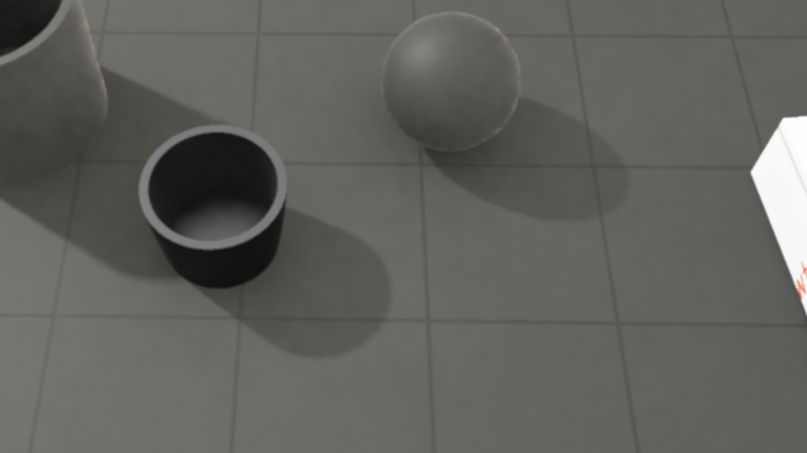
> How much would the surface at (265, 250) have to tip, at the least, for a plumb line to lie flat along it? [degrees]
About 7 degrees.
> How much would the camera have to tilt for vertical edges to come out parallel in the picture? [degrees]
About 59 degrees.
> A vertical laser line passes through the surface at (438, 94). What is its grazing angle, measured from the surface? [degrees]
About 40 degrees.
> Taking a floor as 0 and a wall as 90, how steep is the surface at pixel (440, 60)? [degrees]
About 24 degrees.
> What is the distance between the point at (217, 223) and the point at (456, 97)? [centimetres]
About 7.5 centimeters.
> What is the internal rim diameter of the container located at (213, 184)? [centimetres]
About 3.4 centimeters.
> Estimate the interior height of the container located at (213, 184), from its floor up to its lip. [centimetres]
About 2.4 centimeters.
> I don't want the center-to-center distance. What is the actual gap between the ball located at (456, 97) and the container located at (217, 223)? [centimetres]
About 3.8 centimeters.
